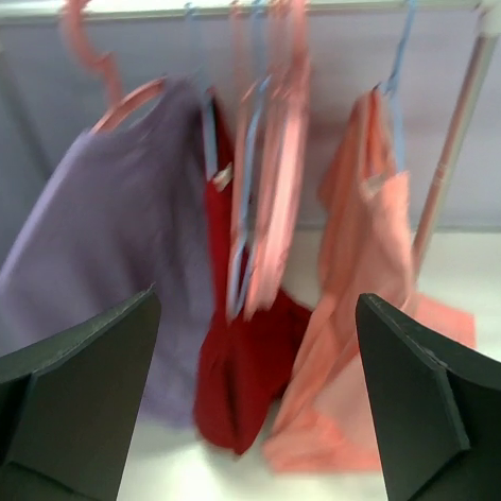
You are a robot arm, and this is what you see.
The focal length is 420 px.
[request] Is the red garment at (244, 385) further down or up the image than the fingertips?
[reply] Down
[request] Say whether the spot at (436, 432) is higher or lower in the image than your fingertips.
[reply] Lower
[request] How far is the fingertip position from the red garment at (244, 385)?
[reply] Approx. 0.312 metres
